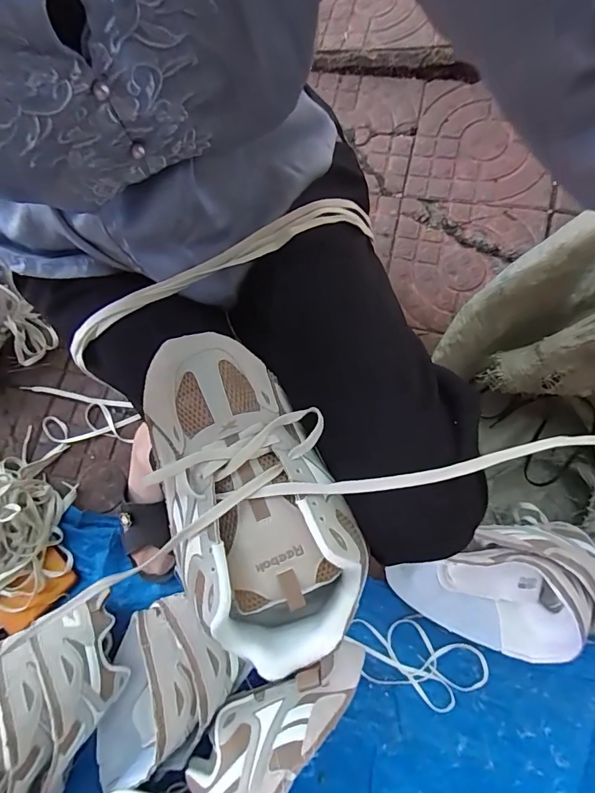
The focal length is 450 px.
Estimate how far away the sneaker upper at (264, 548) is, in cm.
32.7
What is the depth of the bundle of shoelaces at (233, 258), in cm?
39.1
